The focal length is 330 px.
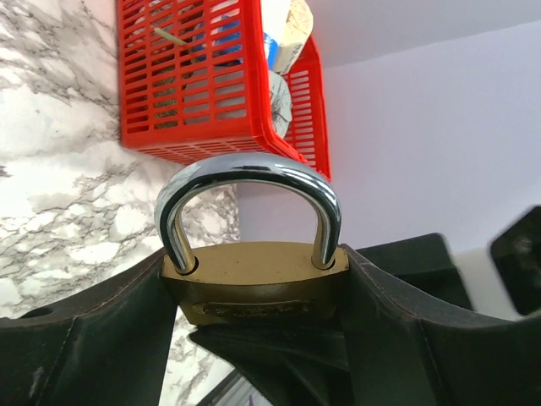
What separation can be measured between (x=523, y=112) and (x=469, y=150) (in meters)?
0.128

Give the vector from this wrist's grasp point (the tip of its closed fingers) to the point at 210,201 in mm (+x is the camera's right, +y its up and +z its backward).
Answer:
(-129, 30, -573)

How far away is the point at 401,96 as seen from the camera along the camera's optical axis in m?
0.785

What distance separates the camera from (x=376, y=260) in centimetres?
17.3

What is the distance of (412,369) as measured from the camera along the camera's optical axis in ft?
0.205

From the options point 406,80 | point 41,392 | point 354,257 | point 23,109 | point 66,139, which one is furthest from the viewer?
point 406,80

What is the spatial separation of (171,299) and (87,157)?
37.3 centimetres

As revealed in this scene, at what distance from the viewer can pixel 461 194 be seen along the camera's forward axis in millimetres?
732

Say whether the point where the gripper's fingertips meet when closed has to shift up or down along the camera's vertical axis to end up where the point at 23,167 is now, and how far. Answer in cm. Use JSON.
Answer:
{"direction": "up", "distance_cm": 6.1}

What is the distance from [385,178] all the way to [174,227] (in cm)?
75.3

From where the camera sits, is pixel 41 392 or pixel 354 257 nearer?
pixel 41 392

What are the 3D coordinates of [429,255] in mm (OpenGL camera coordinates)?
(80, -24, -167)

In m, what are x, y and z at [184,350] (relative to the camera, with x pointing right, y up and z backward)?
(-0.155, -0.252, -0.579)

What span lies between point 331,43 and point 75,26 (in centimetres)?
53.4

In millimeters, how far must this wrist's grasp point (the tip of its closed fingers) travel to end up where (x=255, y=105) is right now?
257

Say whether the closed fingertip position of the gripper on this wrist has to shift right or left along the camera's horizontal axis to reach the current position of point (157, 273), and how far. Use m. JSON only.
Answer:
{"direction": "left", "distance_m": 0.032}

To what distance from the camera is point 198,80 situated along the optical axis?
41.8 cm

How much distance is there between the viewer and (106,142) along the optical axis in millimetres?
455

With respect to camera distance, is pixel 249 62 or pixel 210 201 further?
pixel 210 201

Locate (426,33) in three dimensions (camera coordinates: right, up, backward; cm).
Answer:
(34.7, 39.1, -73.9)

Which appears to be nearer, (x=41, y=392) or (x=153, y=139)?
(x=41, y=392)

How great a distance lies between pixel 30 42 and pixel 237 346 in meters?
0.420

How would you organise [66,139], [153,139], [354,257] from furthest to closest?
[153,139] > [66,139] > [354,257]

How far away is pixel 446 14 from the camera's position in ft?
2.254

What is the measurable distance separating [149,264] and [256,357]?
0.059 meters

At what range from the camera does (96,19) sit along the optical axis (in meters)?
0.458

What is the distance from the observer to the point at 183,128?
16.69 inches
